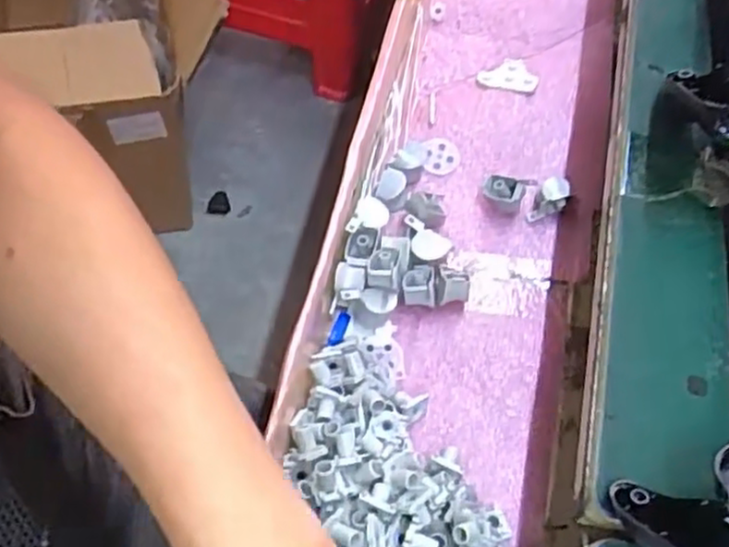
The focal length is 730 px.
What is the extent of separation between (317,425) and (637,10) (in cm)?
32.4

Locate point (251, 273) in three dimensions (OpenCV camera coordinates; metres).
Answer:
(-0.183, -0.001, 1.176)

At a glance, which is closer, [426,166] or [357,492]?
[357,492]

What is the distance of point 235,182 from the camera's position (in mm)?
1284

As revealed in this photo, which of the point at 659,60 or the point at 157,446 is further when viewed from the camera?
the point at 659,60

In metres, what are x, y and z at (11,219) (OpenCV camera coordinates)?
(-0.146, -0.022, 0.301)

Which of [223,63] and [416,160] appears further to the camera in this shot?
[223,63]

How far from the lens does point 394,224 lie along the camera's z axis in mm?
478

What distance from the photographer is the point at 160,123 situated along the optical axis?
0.97 metres

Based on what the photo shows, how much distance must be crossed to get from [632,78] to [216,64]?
3.545 ft

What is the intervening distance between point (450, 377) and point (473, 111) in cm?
20.7

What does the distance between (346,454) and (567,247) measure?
0.21 metres

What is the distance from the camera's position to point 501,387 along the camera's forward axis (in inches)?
17.30

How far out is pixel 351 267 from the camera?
457 millimetres

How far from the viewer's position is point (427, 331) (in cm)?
46.0

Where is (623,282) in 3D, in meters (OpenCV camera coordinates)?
(0.132, 0.004, 0.370)

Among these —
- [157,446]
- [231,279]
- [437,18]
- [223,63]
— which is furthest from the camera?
[223,63]

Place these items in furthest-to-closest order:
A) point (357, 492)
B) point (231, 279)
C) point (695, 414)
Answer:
point (231, 279)
point (357, 492)
point (695, 414)

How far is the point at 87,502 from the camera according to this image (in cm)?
41.7

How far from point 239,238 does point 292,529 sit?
0.99m

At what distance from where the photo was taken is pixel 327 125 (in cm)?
132.6

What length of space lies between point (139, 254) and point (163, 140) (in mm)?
725

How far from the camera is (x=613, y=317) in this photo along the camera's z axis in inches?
14.20
